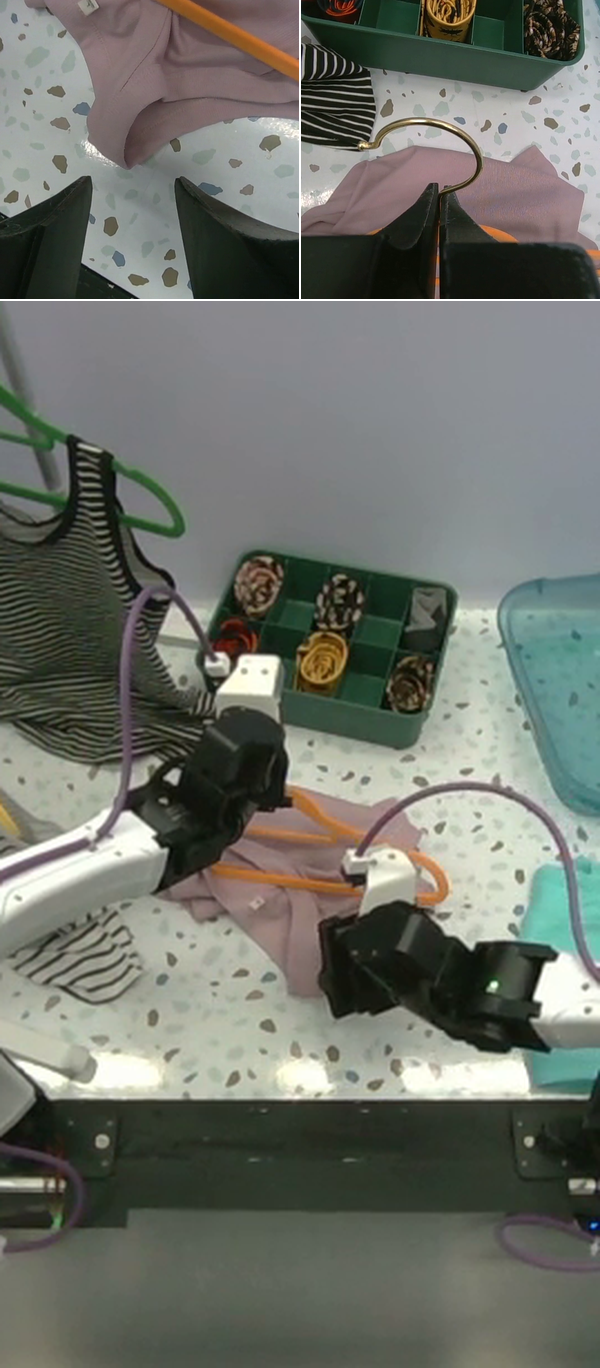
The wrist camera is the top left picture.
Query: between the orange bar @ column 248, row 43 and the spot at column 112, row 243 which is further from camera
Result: The spot at column 112, row 243.
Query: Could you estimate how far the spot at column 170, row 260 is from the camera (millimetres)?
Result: Approximately 219 mm.
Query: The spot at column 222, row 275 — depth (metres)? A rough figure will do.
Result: Approximately 0.07 m.
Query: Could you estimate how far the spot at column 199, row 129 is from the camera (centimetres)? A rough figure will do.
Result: Approximately 21 cm.
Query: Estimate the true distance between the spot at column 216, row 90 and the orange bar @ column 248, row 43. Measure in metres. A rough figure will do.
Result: Approximately 0.04 m.
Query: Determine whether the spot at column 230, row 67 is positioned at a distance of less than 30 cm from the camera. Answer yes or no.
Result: Yes.
